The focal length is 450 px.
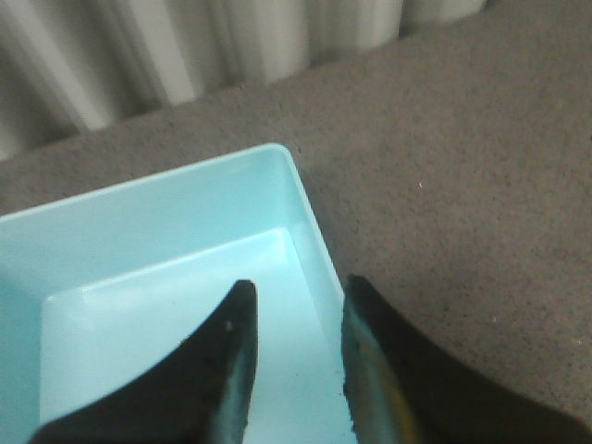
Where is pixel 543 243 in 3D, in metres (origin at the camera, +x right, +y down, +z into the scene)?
(0.209, 0.034, 0.390)

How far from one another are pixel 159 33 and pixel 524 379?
1.378ft

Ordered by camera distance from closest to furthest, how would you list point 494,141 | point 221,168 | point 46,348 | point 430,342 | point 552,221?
point 430,342, point 221,168, point 46,348, point 552,221, point 494,141

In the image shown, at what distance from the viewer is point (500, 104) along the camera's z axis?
1.589ft

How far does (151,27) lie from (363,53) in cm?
24.2

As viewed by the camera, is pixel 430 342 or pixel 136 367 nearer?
pixel 430 342

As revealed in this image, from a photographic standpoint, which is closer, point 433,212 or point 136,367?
point 136,367

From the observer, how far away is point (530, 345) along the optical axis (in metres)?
0.34

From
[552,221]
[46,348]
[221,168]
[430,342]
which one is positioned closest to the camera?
[430,342]

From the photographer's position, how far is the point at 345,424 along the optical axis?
1.036ft

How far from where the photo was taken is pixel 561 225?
0.40m

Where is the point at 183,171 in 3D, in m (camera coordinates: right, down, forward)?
(-0.079, -0.022, 0.319)

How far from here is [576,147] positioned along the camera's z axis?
447 mm

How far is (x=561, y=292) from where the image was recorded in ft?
1.20

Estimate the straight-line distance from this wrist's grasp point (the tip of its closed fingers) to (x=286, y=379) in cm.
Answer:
23.8

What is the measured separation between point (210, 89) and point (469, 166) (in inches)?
11.22

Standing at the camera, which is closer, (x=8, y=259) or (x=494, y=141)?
(x=8, y=259)

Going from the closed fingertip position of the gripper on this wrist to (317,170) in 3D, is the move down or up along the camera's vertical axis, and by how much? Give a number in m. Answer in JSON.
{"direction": "up", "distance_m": 0.065}

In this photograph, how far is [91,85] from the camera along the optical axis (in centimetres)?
44.7

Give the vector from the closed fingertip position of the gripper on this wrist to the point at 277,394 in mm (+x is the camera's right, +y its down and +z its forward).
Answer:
(-14, 104, 213)

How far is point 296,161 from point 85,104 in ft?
0.72

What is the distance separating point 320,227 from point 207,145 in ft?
0.50

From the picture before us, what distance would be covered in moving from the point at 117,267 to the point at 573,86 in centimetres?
49.3

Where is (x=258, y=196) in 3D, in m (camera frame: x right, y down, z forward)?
(-0.030, -0.005, 0.357)

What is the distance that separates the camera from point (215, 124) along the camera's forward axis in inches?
19.12

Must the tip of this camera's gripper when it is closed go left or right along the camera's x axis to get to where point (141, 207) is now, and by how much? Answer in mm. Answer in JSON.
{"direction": "left", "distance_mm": 111}

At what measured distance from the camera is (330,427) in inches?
12.41
